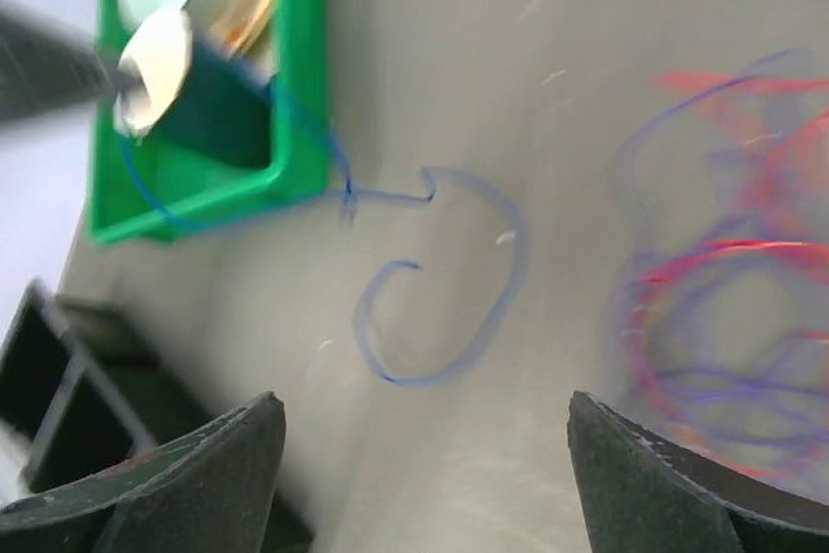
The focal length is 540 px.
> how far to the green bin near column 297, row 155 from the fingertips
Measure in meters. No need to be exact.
0.30 meters
